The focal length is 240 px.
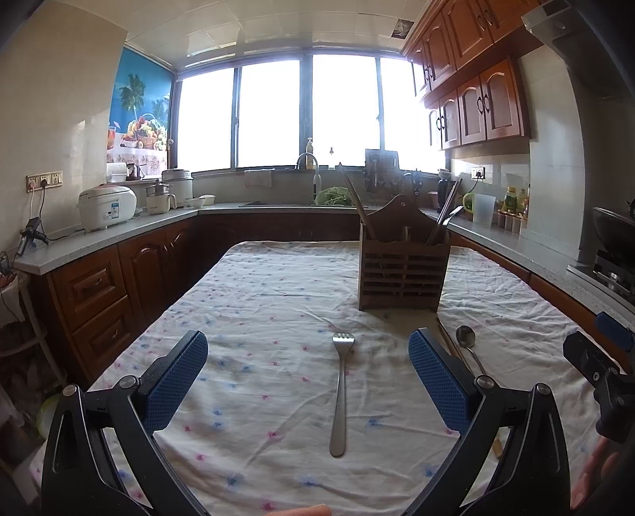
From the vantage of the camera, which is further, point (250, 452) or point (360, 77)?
point (360, 77)

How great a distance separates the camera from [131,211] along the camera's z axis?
1.105 meters

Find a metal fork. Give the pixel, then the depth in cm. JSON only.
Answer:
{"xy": [340, 391], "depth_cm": 22.3}

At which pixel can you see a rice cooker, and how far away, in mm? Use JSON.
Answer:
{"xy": [106, 206], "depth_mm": 899}

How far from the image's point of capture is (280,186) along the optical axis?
6.249 feet

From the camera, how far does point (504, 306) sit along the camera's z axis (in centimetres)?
35.5

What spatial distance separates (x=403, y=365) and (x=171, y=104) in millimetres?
2772

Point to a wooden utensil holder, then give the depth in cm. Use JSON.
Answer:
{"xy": [403, 268], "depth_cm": 36.1}

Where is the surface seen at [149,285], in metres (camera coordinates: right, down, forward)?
(-0.766, 0.121, 1.029)

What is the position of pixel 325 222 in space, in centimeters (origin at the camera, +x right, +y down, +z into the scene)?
(11.8, -22.2, 142.0)

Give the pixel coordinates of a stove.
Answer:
[611,270]

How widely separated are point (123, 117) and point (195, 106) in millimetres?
848

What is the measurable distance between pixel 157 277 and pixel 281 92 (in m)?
1.877

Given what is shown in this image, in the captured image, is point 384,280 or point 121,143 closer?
point 384,280

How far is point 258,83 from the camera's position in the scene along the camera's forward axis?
1.844m

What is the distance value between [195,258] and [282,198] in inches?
33.13

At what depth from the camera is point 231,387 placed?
0.735 feet

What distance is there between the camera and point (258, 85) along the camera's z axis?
72.89 inches

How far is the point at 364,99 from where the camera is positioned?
5.941ft

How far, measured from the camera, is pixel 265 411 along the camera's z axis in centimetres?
19.6

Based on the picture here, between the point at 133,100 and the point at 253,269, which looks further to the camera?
the point at 133,100
